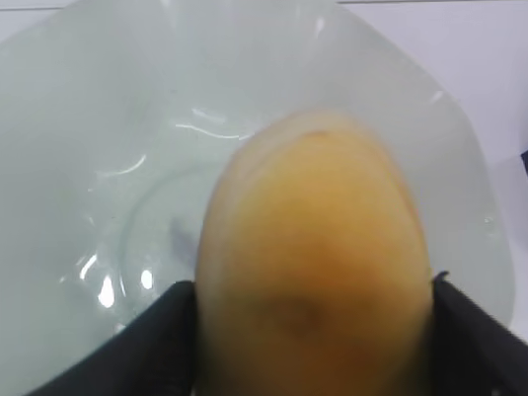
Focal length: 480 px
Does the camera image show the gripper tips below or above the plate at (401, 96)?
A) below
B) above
A
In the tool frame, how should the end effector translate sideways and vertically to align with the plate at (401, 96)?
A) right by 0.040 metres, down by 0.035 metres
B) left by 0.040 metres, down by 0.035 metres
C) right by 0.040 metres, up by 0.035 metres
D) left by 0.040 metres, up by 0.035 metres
C
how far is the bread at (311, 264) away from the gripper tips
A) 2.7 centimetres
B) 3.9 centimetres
A
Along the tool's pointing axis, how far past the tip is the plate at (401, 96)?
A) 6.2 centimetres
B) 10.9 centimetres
B
